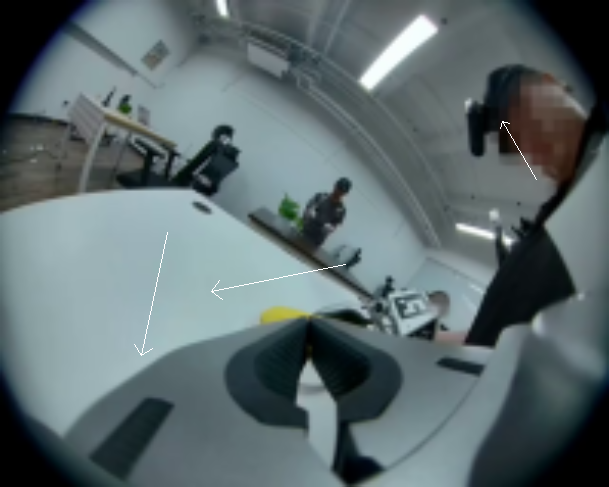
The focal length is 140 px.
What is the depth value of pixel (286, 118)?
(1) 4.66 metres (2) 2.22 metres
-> 2
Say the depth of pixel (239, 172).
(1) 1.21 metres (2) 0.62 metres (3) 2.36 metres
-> 3
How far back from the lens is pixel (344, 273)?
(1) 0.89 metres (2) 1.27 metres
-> 2
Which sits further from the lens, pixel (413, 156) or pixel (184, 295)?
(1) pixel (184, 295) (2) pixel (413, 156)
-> 2
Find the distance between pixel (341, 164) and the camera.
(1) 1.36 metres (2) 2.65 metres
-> 2
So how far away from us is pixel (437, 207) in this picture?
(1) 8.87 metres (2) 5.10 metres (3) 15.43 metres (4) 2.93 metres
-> 4
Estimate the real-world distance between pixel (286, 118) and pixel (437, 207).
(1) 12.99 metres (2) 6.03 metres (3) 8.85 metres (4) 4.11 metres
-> 4
